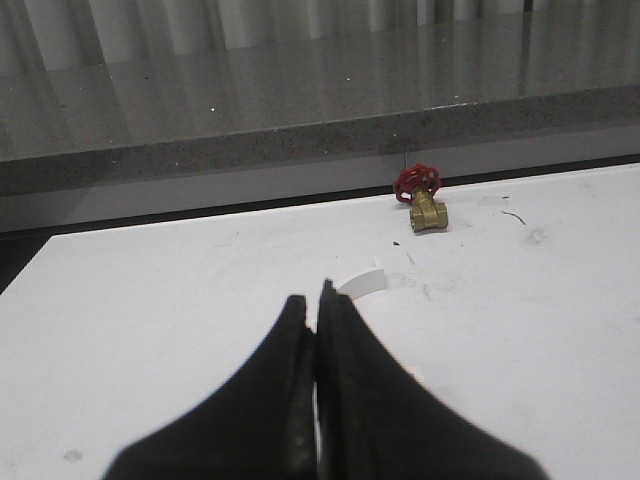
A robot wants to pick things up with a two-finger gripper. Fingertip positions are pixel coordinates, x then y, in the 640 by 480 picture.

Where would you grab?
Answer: [[334, 303], [389, 272]]

